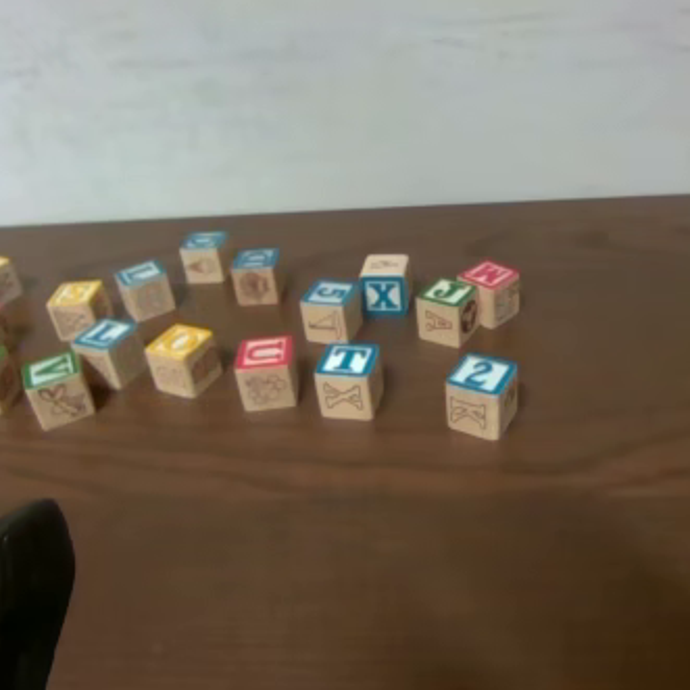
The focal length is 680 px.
<question>To tow the wooden block located at (x=484, y=378) toward the nearer side edge of the picture, do you pull it right?</question>
<answer>Yes</answer>
<question>If the aim is to nudge the cube located at (x=267, y=359) so it ends up further from the wooden block located at (x=484, y=378), should the gripper contact the cube located at (x=267, y=359) on its right or left side from the camera's perspective?</question>
<answer>Right</answer>
